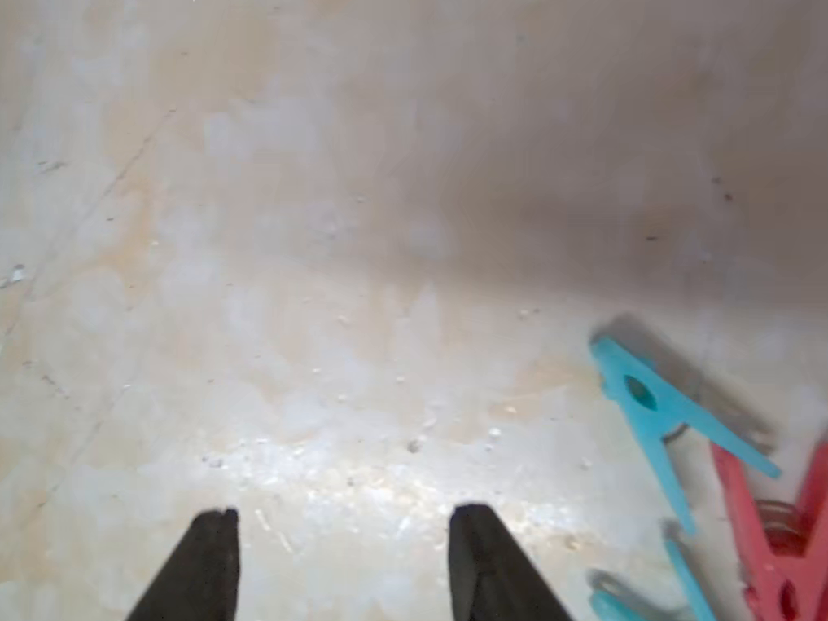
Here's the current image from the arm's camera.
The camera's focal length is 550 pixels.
What is the remaining forward travel for the fingers to reach the teal clothespin at column 650, row 399, in millimeters? Format: JSON Answer: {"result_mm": 63}
Say whether the arm needs to shift left or right to align with the teal clothespin at column 650, row 399. Format: JSON Answer: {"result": "right"}
